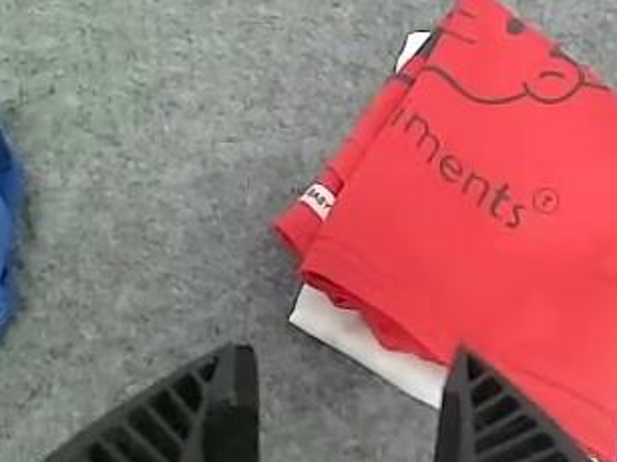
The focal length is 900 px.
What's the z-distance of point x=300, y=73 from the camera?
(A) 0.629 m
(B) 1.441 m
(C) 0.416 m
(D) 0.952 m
C
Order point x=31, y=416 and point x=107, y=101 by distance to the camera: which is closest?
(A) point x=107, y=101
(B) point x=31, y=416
B
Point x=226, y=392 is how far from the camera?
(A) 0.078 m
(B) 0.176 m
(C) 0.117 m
C
